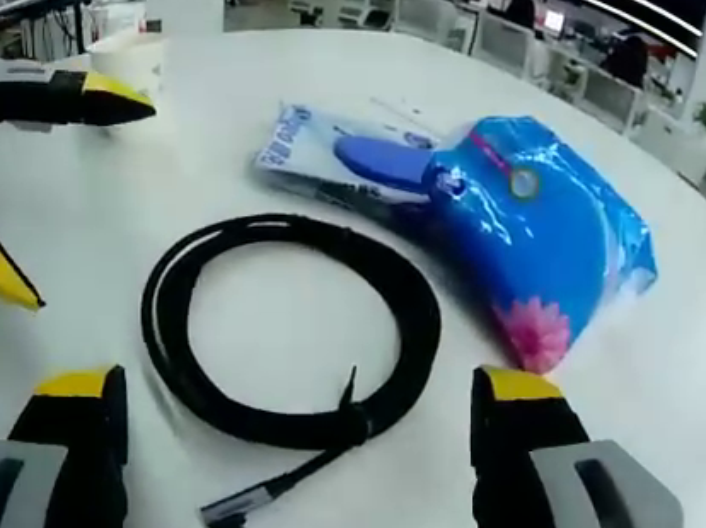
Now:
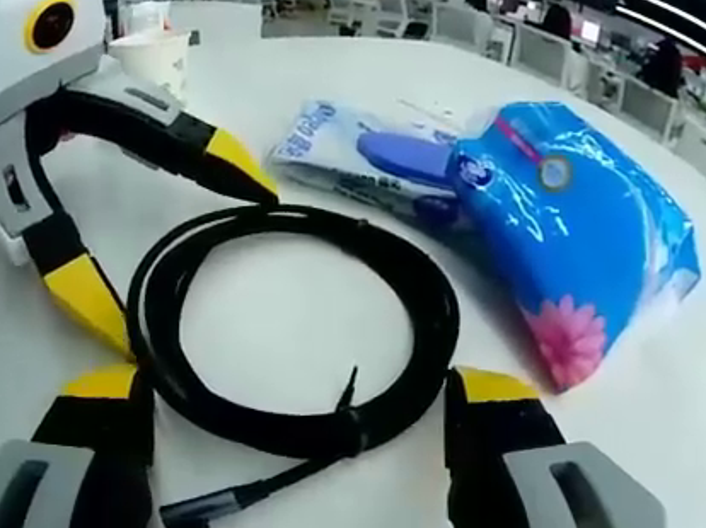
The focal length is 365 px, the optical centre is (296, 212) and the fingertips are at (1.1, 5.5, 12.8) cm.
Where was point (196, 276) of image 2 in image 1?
[195, 289]
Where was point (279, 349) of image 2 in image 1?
[280, 353]
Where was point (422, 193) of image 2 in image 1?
[399, 199]
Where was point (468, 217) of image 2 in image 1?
[443, 221]
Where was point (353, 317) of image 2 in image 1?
[342, 319]
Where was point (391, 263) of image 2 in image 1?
[376, 268]
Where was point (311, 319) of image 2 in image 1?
[306, 323]
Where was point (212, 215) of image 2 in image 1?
[203, 230]
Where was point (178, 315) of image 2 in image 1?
[185, 327]
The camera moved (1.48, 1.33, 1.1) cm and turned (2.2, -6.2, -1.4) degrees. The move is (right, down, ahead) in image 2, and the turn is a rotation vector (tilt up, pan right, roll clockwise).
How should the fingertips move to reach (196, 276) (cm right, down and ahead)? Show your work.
Match in image 1: (195, 289)
Lens distortion: small
Without the rotation = (195, 289) rotated by (-2.2, 6.2, 1.4) degrees = (234, 300)
Shift in x = 234 - 196 = 38 px
Pixels from centre = 234 - 296 = -62 px
Depth = (focal length · move right - pixels from centre · move ahead) / shift = (365 · 1.48 - (-62) · 1.1) / 38 = (540.2 - (-68.2)) / 38 = 608.4 / 38 = 16.0 cm
Right of the camera = (x - centre x) · depth / focal length = (196 - 296) · 16.0 / 365 = -4.4 cm
Down from the camera = (y - centre y) · depth / focal length = (276 - 212) · 16.0 / 365 = 2.8 cm
From the fingertips = (right, down, depth) - fingertips = (-4.4, 2.8, 16.0) - (1.1, 5.5, 12.8) = (-5.5, -2.7, 3.2) cm
Between the fingers? no
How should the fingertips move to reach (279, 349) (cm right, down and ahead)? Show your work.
Match in image 1: (280, 353)
Lens distortion: small
Without the rotation = (280, 353) rotated by (-2.2, 6.2, 1.4) degrees = (316, 370)
Shift in x = 316 - 279 = 37 px
Pixels from centre = 316 - 296 = 20 px
Depth = (focal length · move right - pixels from centre · move ahead) / shift = (365 · 1.48 - 20 · 1.1) / 37 = (540.2 - 22) / 37 = 518.2 / 37 = 14.0 cm
Right of the camera ≈ -0.7 cm
Down from the camera ≈ 5.6 cm
From the fingertips = (right, down, depth) - fingertips = (-0.7, 5.6, 14.0) - (1.1, 5.5, 12.8) = (-1.8, 0.1, 1.2) cm
Between the fingers? maybe
